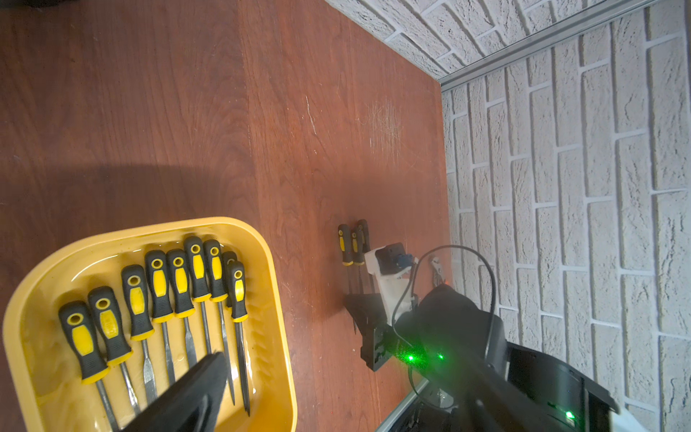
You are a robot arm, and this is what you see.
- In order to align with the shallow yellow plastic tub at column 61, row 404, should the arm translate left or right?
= left
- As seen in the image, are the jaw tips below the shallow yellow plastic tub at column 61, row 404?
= no
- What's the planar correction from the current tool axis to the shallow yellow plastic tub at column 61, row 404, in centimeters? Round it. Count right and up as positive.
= [-20, -10]
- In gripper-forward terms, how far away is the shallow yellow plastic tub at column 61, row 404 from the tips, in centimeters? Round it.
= 3
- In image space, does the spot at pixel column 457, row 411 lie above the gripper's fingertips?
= no
